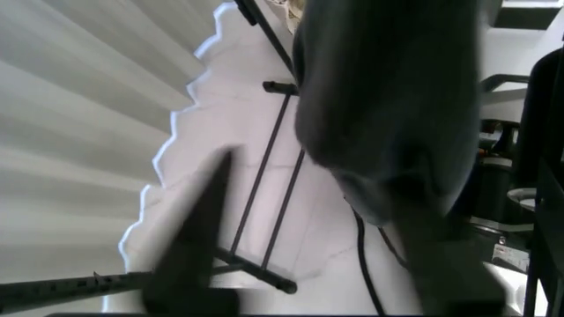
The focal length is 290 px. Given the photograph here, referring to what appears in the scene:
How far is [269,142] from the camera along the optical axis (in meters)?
1.153

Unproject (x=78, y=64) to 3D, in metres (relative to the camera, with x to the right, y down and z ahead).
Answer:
(-0.678, -0.323, 0.952)

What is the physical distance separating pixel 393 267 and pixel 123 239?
43.98 inches

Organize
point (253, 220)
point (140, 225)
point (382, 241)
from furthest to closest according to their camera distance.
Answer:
1. point (140, 225)
2. point (253, 220)
3. point (382, 241)

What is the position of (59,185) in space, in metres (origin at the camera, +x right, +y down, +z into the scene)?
(-0.775, 0.088, 0.993)

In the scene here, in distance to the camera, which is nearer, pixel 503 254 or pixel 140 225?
pixel 503 254

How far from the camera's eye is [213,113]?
1302mm

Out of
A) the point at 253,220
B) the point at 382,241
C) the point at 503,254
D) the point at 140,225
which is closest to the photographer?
the point at 503,254

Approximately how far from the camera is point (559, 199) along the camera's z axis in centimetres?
23.5

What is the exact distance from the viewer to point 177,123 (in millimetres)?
1351

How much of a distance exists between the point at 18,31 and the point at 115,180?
0.570m

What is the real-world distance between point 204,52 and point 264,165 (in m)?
0.672

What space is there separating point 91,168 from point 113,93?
0.958 ft

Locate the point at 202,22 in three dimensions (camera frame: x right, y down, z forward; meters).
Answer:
(-0.362, -0.641, 1.320)

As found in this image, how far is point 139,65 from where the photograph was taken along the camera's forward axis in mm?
1083

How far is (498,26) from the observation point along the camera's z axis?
3.116 feet

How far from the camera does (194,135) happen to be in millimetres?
1305

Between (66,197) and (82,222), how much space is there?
123 millimetres

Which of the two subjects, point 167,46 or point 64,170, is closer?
point 64,170

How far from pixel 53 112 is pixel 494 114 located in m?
1.285

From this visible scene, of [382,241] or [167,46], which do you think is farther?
[167,46]

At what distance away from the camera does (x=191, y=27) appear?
4.207 ft

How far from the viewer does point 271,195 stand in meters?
1.082
